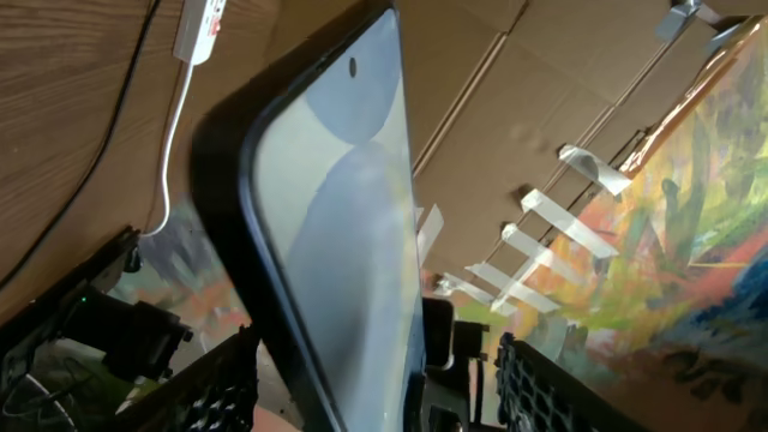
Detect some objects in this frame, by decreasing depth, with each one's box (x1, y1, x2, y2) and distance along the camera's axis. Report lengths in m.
- white tape strip: [434, 274, 516, 317], 1.160 m
- white tape strip: [467, 263, 559, 313], 1.149 m
- white tape strip: [416, 205, 444, 268], 1.067 m
- white tape strip: [502, 223, 586, 286], 1.067 m
- white tape strip: [522, 190, 618, 258], 1.011 m
- white tape strip: [559, 144, 631, 196], 0.942 m
- brown cardboard sheet: [415, 0, 714, 275], 0.931 m
- brown cardboard sheet: [512, 0, 670, 102], 0.815 m
- white power strip: [174, 0, 226, 65], 0.459 m

